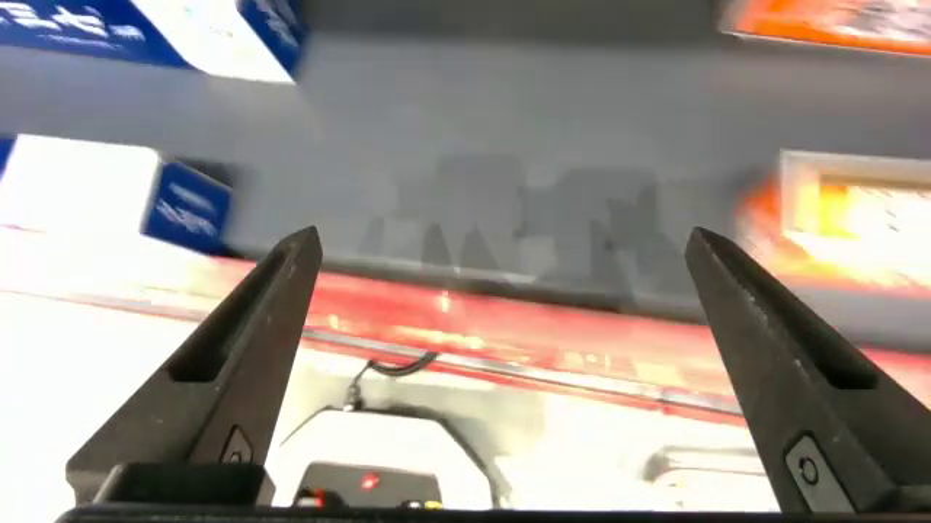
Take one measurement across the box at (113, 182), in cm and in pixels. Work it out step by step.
Actual size ≈ 4.1 cm
Edges: (107, 235), (119, 144)
Size in the image = sqrt((119 - 107)^2 + (235 - 144)^2) = 92 px
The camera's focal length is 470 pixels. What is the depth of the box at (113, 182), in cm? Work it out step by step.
Depth = focal length * actual size / size in the image = 470 * 4.1 / 92 = 20.9 cm
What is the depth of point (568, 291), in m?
0.231
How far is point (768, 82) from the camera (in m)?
0.246
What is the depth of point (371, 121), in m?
0.269
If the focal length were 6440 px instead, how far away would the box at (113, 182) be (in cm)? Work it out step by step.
Depth = focal length * actual size / size in the image = 6440 * 4.1 / 92 = 287.0 cm
